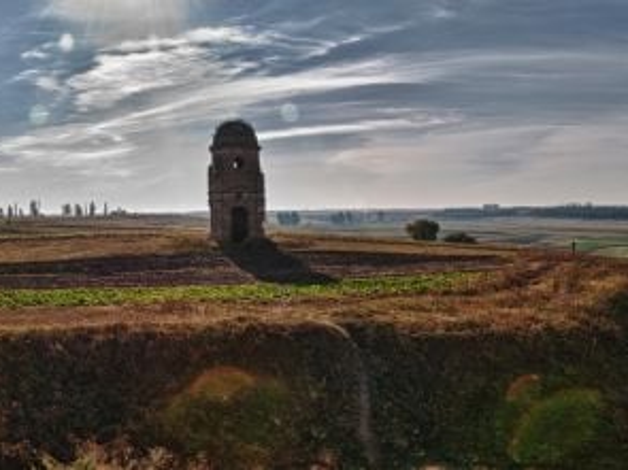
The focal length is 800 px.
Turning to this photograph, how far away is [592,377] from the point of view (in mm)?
26952

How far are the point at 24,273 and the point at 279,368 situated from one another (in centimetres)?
2112

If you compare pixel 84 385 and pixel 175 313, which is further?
pixel 175 313

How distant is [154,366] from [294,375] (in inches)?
176

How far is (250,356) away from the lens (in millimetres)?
25965

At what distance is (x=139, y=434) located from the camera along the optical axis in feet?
74.2

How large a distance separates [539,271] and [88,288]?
22192 millimetres

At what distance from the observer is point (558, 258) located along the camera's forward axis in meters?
43.7

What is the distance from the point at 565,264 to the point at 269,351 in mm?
21089

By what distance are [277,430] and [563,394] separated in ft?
31.4

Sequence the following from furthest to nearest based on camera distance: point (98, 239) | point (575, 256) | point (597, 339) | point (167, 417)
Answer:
point (98, 239), point (575, 256), point (597, 339), point (167, 417)

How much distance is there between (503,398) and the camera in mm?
25790

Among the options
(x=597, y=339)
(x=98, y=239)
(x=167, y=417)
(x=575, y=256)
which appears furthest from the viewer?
(x=98, y=239)

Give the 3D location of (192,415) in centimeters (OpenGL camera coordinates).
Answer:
(-359, -535, -2349)

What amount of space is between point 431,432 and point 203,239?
29981mm

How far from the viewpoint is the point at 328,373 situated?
1016 inches

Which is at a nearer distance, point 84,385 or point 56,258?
point 84,385

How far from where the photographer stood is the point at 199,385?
24603 millimetres

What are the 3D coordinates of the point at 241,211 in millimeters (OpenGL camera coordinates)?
(-4549, 1461, -49837)

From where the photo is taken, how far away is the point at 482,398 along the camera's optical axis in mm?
25805

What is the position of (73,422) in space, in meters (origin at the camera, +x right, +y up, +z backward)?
(-6.93, -5.40, -22.88)

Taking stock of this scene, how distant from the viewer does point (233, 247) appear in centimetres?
4868
